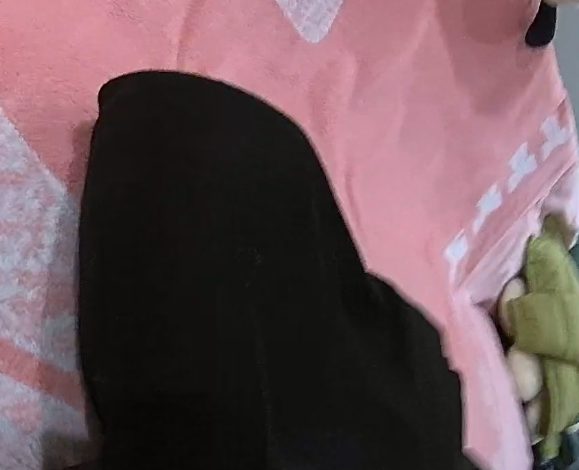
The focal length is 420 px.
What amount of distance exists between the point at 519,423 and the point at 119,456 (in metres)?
1.03

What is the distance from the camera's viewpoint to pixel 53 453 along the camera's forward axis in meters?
0.09

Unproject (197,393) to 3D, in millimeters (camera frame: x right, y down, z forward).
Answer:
(-22, 39, 99)

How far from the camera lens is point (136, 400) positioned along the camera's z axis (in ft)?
0.31

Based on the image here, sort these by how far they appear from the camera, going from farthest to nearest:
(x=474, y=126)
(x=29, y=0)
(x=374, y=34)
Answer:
(x=474, y=126) > (x=374, y=34) > (x=29, y=0)

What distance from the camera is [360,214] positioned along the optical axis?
417 millimetres

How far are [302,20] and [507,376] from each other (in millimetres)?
875

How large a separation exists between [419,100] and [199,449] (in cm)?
59.9

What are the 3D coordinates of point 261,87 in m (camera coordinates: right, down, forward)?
(-0.021, -0.144, 0.398)

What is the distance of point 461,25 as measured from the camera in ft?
1.91

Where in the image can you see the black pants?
(217, 290)

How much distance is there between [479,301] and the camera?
99.7 centimetres

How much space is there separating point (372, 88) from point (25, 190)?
1.540 ft

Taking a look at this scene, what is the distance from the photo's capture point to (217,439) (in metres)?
0.09

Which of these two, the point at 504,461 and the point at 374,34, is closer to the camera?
the point at 374,34

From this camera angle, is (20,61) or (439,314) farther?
(439,314)

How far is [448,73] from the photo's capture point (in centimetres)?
60.7

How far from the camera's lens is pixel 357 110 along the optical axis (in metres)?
0.50
